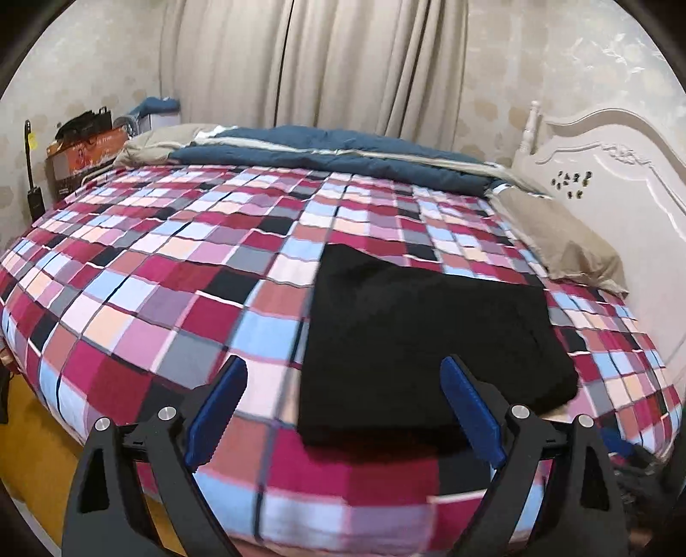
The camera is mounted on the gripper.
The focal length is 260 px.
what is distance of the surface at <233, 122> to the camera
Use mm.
1356 mm
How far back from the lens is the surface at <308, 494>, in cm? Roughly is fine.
15 cm
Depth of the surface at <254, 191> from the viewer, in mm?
593 mm
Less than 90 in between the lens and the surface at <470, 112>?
Yes
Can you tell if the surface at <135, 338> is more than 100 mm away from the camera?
Yes
